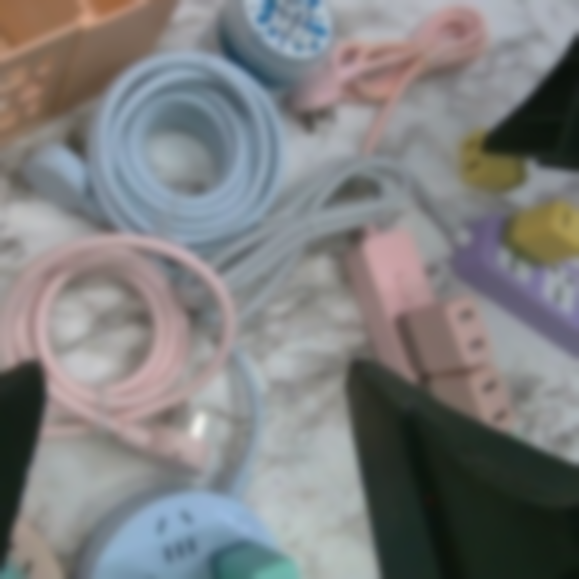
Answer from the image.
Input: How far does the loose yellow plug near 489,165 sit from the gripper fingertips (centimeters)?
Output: 39.2 cm
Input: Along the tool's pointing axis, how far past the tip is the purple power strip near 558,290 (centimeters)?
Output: 20.9 cm
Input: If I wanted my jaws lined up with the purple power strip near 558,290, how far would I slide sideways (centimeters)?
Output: 26.6 cm right
